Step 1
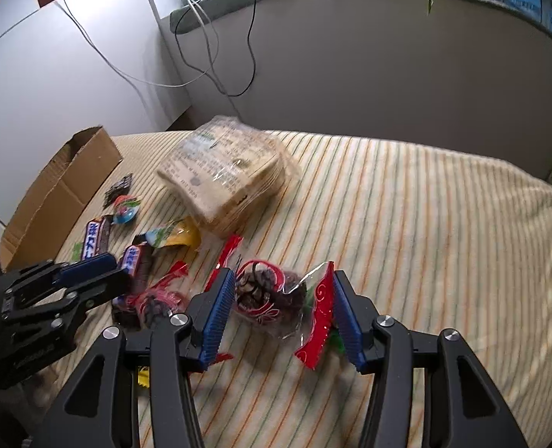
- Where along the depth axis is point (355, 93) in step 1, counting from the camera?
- Around 46.5 centimetres.
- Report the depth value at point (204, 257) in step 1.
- Around 17.1 centimetres.
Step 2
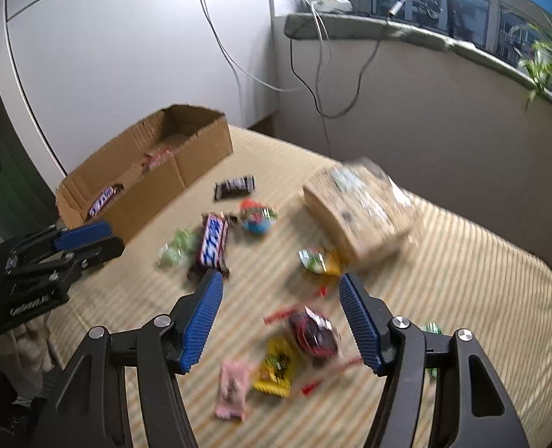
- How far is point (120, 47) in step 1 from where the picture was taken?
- Around 35.8 centimetres.
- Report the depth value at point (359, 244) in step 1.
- Around 14.9 centimetres.
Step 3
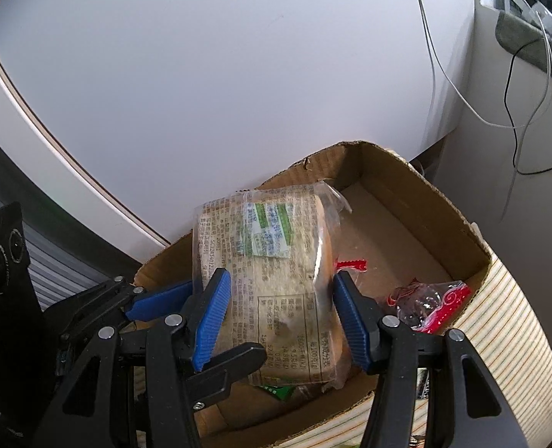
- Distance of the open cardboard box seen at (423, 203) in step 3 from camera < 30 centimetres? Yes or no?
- Yes.
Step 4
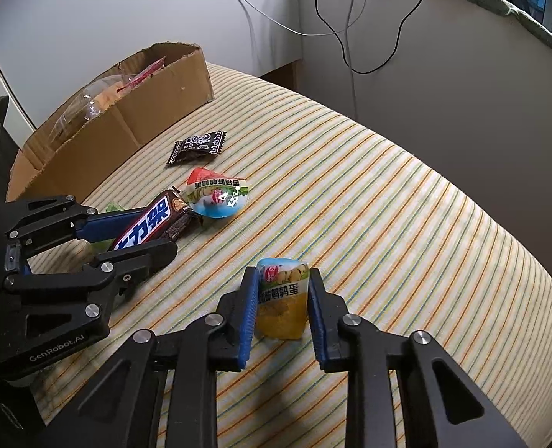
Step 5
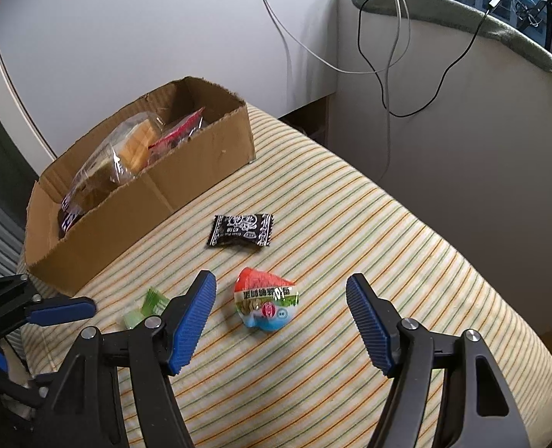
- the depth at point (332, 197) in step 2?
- Around 22.4 centimetres.
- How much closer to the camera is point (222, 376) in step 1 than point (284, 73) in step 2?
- 47.1 centimetres.
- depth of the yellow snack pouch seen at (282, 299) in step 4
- Around 10.7 centimetres.
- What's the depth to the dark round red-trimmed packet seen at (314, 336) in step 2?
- Around 14.7 centimetres.
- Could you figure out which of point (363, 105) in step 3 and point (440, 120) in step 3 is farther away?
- Point (440, 120) in step 3.
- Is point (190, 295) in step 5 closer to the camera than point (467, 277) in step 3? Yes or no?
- Yes.
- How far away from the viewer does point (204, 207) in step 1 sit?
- Around 15.8 centimetres.
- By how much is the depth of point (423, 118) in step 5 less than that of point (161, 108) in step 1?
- 17.0 centimetres.
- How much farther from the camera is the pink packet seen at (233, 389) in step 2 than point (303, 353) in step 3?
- 4.6 centimetres.
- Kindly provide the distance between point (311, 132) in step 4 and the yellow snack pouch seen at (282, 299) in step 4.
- Around 13.5 centimetres.
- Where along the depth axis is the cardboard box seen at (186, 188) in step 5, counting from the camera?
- Around 19.2 centimetres.
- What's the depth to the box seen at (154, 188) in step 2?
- Around 24.8 centimetres.
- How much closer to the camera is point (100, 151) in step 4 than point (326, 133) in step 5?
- 51.3 centimetres.
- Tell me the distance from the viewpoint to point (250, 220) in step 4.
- Around 14.9 centimetres.
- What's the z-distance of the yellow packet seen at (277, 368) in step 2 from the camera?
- Around 15.3 centimetres.
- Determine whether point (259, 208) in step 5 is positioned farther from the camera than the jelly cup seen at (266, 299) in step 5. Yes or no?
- Yes.
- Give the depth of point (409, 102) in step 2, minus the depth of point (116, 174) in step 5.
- 28.2 centimetres.
